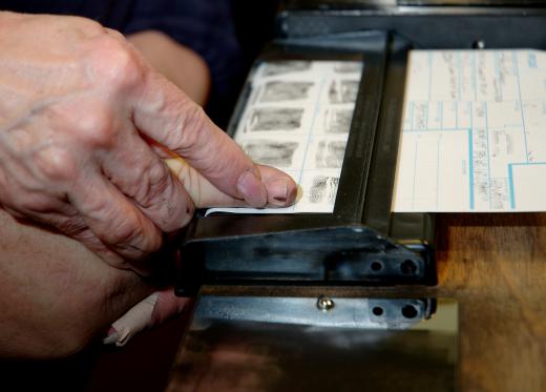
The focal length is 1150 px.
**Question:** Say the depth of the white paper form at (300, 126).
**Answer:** About 107.8 cm.

